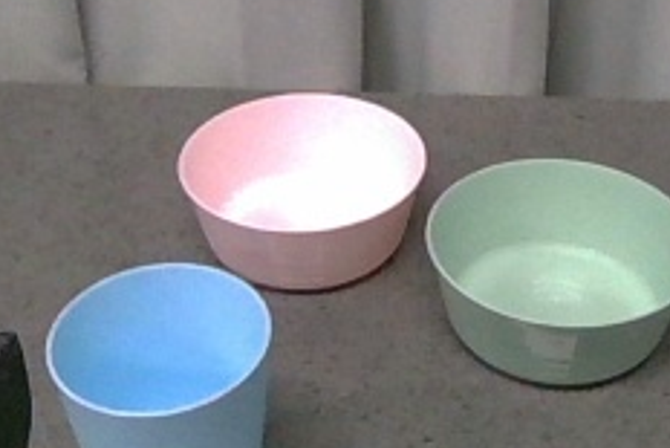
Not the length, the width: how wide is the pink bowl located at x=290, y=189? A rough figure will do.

111 mm

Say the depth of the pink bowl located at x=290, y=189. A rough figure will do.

613 mm

